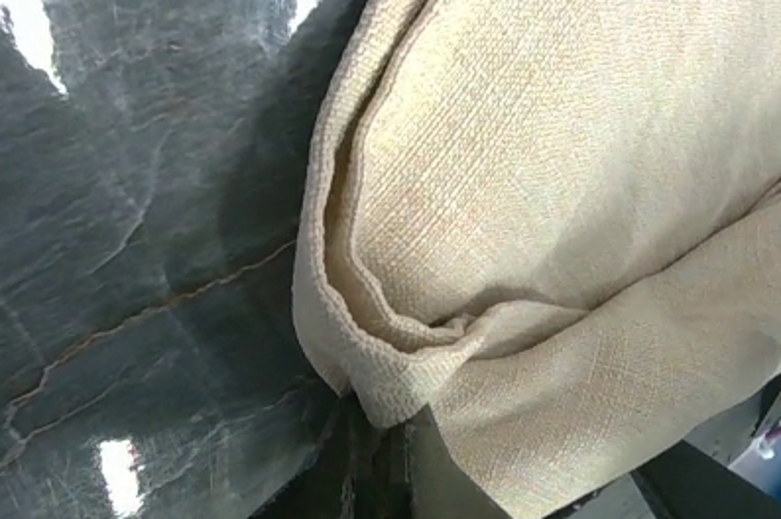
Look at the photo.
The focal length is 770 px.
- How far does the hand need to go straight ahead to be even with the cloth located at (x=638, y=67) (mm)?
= 51
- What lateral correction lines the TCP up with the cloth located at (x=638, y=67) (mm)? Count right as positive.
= 49
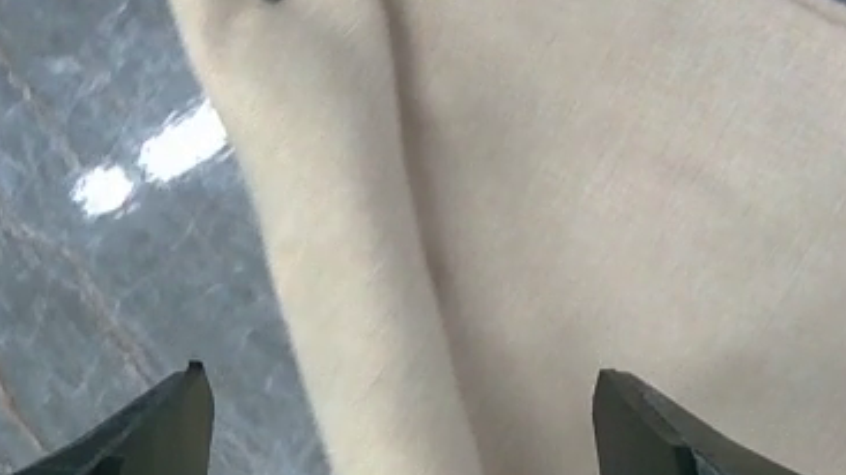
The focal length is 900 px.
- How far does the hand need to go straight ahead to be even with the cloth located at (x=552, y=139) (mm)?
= 101
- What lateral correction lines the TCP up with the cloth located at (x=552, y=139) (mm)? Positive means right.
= 40
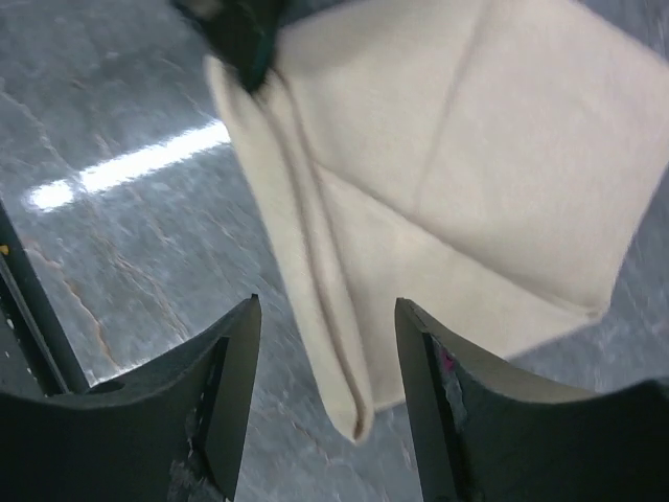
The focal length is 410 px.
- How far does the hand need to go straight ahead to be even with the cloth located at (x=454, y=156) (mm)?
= 139
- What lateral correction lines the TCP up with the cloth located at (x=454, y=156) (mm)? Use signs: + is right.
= 82
